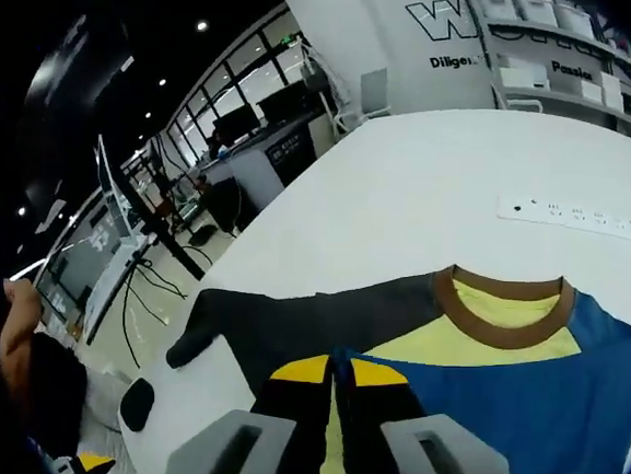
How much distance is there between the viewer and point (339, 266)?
27.2 centimetres

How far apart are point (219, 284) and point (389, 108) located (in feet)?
5.73

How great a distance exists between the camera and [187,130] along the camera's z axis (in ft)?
14.94

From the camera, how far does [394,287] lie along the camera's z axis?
0.21 meters

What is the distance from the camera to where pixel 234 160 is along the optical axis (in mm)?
1976

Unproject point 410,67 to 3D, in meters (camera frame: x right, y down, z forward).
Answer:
(0.874, -1.686, 1.659)

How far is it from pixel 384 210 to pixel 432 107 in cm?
223.0

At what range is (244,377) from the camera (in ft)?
0.67

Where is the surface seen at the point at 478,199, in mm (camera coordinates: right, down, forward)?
(216, -54, 251)

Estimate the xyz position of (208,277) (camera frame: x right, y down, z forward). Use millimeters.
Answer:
(-203, 73, 397)

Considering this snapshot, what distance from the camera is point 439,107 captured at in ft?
5.86

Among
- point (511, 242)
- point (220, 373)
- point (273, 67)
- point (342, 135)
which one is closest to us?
point (511, 242)

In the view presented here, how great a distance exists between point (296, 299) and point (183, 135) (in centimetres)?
611.2

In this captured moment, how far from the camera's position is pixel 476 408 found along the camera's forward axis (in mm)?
94

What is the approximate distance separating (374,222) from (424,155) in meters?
0.22

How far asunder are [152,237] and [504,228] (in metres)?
0.64

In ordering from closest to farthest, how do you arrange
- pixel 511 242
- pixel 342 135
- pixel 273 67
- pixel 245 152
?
pixel 511 242 < pixel 245 152 < pixel 342 135 < pixel 273 67

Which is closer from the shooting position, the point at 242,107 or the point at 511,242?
the point at 511,242

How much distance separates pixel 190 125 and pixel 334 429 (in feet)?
19.32

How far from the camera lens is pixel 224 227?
2.39 meters

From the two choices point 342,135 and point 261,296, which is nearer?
point 261,296

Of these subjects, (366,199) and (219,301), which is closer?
(219,301)

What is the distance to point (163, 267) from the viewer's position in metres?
2.82
